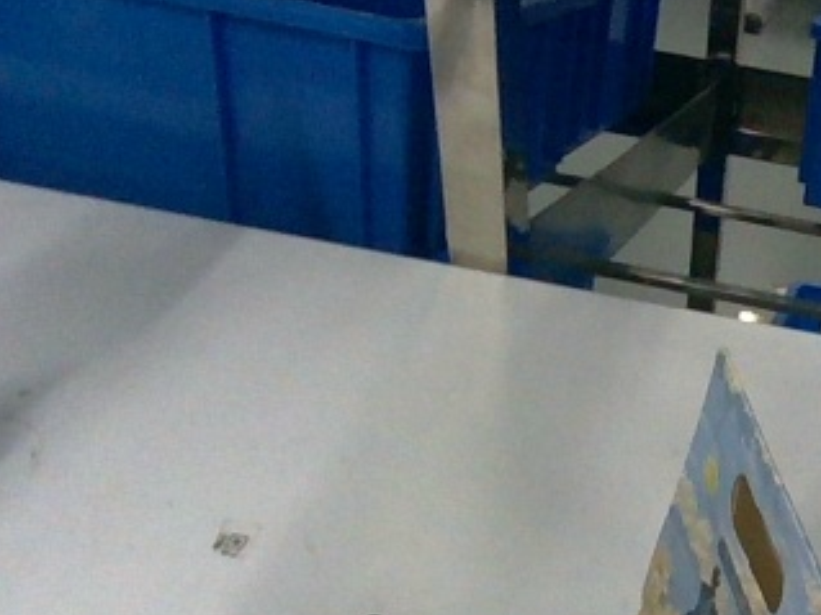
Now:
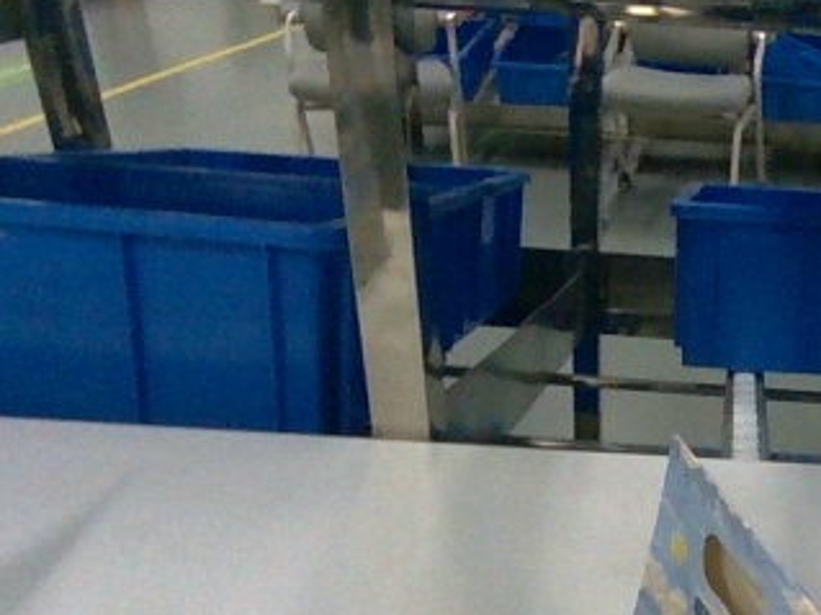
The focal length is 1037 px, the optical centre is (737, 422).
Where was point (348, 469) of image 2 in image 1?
[417, 296]
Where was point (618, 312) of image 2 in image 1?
[751, 133]
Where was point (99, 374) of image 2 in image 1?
[190, 158]
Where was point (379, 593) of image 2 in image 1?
[426, 439]
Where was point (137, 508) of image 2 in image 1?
[203, 313]
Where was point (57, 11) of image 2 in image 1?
out of view
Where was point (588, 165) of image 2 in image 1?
out of view
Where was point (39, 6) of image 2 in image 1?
out of view
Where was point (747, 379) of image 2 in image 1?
out of view
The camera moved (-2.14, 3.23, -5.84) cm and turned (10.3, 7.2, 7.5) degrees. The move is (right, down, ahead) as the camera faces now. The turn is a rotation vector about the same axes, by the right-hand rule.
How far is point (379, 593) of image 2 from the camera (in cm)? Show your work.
Match in image 1: (426, 439)
Lens distortion: small
Without the rotation = (426, 439) rotated by (-10.3, -7.2, -7.5) degrees = (286, 686)
Shift in x = 286 - 379 = -93 px
Pixels from centre = 286 - 737 = -451 px
Depth = (focal length * move right - pixels from centre * move ahead) / shift = (1037 * (-2.14) - (-451) * (-5.84)) / (-93) = (-2219.18 - 2633.84) / (-93) = -4853.02 / (-93) = 52.2 cm
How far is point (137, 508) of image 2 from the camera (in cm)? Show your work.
Match in image 1: (203, 313)
Lens distortion: small
Without the rotation = (203, 313) rotated by (-10.3, -7.2, -7.5) degrees = (25, 584)
Shift in x = 25 - 137 = -112 px
Pixels from centre = 25 - 737 = -712 px
Depth = (focal length * move right - pixels from centre * move ahead) / shift = (1037 * (-2.14) - (-712) * (-5.84)) / (-112) = (-2219.18 - 4158.08) / (-112) = -6377.26 / (-112) = 56.9 cm
